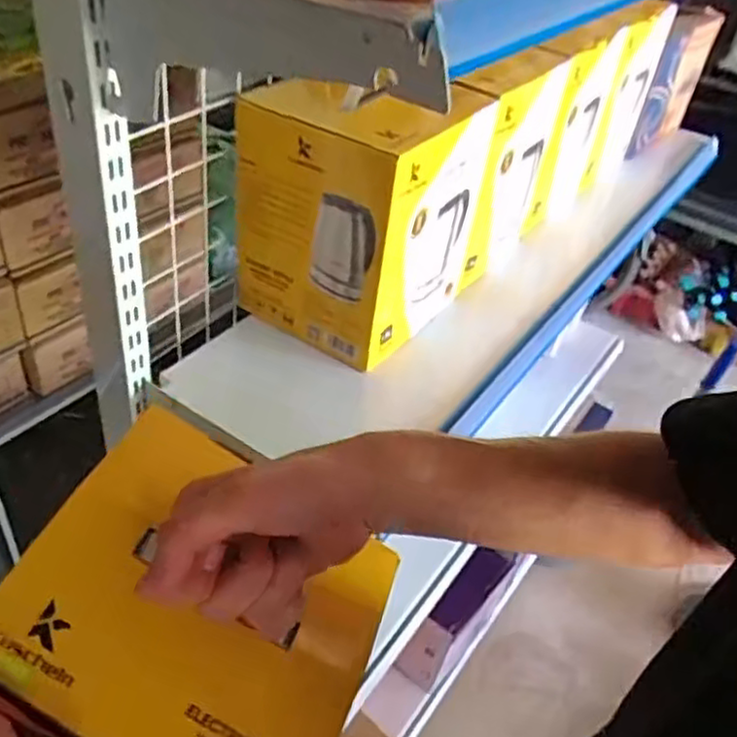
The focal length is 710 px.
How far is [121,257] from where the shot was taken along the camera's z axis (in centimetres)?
62.1

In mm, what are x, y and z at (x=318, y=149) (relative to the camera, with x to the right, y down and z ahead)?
(-48, -204, 670)

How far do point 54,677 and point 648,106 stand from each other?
128.6 centimetres

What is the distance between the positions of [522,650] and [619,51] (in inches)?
49.36

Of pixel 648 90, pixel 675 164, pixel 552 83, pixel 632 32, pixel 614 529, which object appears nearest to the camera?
pixel 614 529

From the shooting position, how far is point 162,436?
43.2cm

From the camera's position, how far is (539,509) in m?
0.416

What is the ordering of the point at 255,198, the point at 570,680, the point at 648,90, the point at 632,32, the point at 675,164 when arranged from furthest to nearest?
the point at 570,680 > the point at 675,164 > the point at 648,90 > the point at 632,32 > the point at 255,198

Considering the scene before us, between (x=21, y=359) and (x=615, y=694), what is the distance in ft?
4.713

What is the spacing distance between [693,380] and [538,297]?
1.502 metres

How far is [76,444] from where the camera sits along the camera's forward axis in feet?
4.568

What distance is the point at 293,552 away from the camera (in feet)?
1.186

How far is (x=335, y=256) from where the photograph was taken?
725mm

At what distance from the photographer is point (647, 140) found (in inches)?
53.44

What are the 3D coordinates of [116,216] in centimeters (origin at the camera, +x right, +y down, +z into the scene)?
(-21.7, -13.1, 60.0)

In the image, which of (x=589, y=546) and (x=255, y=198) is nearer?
(x=589, y=546)

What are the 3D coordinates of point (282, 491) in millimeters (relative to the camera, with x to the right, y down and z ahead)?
(-41, 58, 332)

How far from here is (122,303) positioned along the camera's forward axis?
2.162 feet

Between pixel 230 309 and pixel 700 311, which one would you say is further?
pixel 700 311

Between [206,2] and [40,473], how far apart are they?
1055 millimetres

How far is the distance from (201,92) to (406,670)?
3.792 ft

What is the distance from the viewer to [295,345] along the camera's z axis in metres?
0.838

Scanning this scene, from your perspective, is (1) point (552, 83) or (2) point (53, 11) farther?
(1) point (552, 83)
